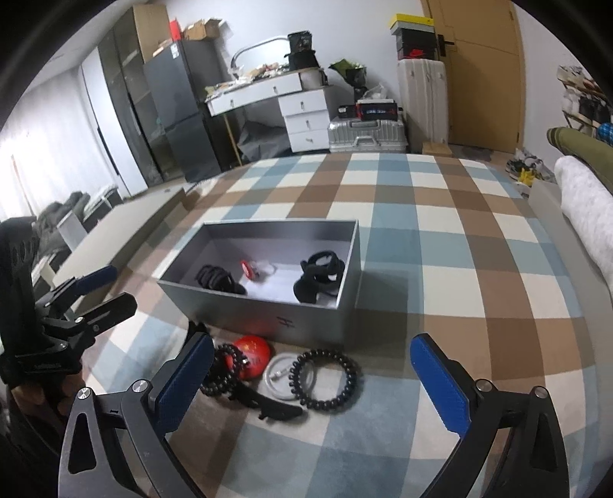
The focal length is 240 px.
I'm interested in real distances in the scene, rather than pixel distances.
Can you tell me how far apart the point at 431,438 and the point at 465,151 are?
6.893 ft

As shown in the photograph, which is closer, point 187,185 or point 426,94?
point 426,94

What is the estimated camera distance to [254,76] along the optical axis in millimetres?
1297

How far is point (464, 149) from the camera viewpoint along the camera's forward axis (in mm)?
1527

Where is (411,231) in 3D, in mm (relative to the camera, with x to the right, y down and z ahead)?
(123, -43, 277)

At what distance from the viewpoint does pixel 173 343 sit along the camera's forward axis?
21.7 cm

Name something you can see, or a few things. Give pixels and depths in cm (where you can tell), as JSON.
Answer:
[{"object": "coil band", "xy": [326, 379]}, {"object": "long clip", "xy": [268, 405], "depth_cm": 15.3}, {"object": "clear ring", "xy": [286, 371]}]

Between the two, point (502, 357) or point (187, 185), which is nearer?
point (502, 357)

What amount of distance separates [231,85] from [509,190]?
6.465ft

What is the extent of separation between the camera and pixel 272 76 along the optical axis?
1254 mm

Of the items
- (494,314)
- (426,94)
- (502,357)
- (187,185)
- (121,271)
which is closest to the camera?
(502,357)

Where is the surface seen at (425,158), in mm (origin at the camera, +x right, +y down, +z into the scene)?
(247, -238, 441)

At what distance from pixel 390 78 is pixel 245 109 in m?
1.353

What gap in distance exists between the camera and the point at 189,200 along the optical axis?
472 mm

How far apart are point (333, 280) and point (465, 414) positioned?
6.39 inches

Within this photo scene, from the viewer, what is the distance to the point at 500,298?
183 millimetres

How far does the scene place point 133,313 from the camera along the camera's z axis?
0.436ft

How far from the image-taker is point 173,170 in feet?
6.910
